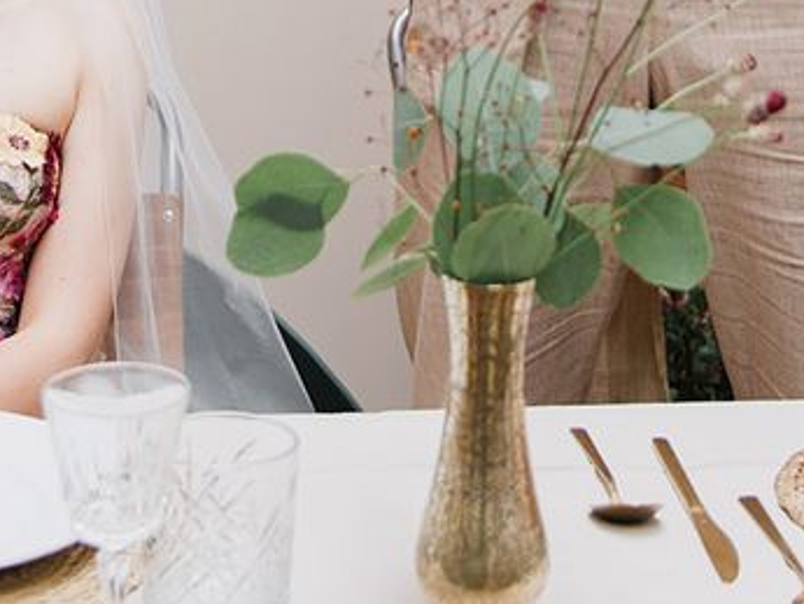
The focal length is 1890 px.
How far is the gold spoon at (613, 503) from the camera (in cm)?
116.2
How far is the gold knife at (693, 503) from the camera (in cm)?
115.0
